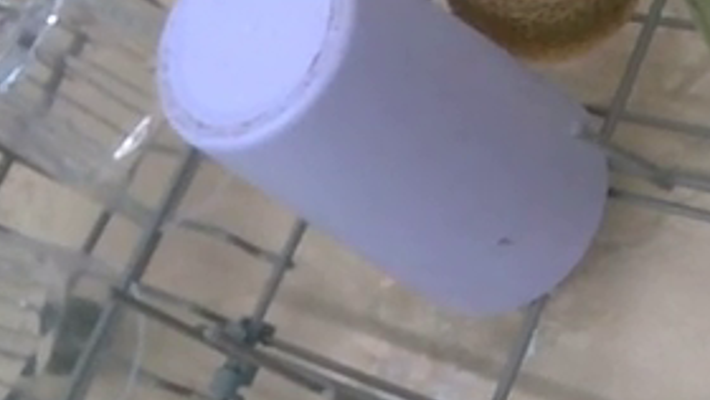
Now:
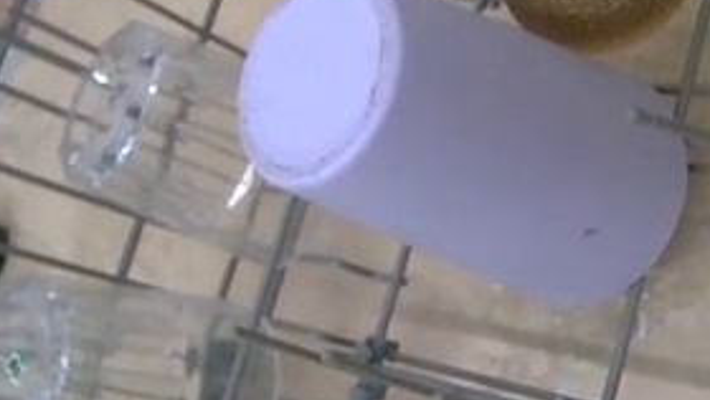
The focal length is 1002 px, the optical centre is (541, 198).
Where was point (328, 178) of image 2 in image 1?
[251, 143]
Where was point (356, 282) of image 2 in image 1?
[239, 257]
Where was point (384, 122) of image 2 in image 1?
[322, 94]
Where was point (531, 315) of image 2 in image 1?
[418, 317]
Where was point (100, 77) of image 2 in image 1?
out of view
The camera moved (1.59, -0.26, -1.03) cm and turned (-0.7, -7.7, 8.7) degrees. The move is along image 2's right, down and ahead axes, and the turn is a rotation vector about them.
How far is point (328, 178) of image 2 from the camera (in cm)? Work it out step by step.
Match in image 1: (251, 143)
Lens distortion: small
Without the rotation = (251, 143) rotated by (0.7, 7.7, -8.7) degrees = (386, 166)
Parallax in x = 386 − 328 = 58 px
Pixels from centre = 386 − 541 = -155 px
Depth = (focal length × move right − pixels from centre × move ahead) / parallax = (1002 × 1.59 − (-155) × (-1.03)) / 58 = (1593.18 − 159.65) / 58 = 1433.53 / 58 = 24.7 cm
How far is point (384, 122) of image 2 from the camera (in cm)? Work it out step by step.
Match in image 1: (322, 94)
Lens distortion: small
Without the rotation = (322, 94) rotated by (0.7, 7.7, -8.7) degrees = (445, 108)
Parallax in x = 445 − 384 = 61 px
Pixels from centre = 445 − 541 = -96 px
Depth = (focal length × move right − pixels from centre × move ahead) / parallax = (1002 × 1.59 − (-96) × (-1.03)) / 61 = (1593.18 − 98.88) / 61 = 1494.3 / 61 = 24.5 cm
